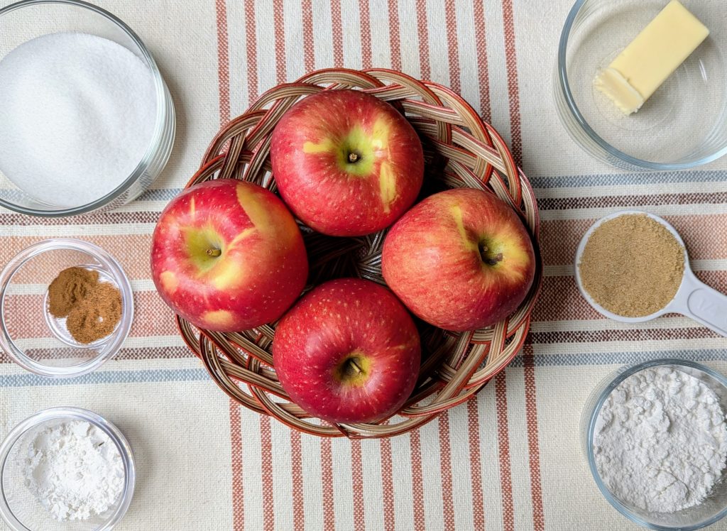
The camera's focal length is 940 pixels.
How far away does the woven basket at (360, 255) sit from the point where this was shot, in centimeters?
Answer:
roughly 53.8 centimeters
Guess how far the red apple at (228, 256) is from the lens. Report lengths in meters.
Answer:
roughly 0.464 meters
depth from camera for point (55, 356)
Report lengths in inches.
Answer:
roughly 22.1 inches
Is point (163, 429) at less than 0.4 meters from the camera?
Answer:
no
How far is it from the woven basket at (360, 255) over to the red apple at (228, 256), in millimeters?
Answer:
roughly 98 millimeters
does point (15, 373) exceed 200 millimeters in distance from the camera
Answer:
yes
